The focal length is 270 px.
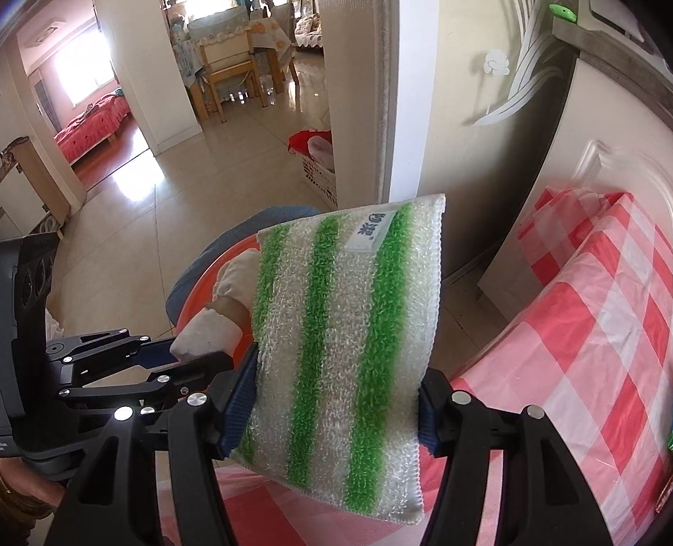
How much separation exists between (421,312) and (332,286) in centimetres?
3.5

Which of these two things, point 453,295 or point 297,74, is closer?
point 453,295

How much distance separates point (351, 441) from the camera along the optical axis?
0.262ft

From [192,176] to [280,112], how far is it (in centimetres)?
85.0

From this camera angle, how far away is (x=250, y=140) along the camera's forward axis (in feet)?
4.869

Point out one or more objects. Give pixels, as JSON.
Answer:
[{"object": "checked-cloth bench", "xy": [595, 342]}]

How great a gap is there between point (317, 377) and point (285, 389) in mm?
14

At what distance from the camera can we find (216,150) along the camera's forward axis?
1458 millimetres

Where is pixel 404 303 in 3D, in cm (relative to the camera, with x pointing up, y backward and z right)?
(-1.0, -9.1, 2.4)

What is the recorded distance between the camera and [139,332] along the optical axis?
787 millimetres

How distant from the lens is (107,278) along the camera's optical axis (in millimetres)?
938

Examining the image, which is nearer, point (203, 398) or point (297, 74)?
point (203, 398)

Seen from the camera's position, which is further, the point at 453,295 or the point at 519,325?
the point at 453,295

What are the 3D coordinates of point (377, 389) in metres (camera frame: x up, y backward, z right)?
(-0.040, -0.084, 0.014)

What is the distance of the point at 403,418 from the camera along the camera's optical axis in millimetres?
79

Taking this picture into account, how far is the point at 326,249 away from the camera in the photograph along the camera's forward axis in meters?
0.111

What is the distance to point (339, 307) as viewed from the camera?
0.100 meters

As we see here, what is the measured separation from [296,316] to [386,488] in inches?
3.01
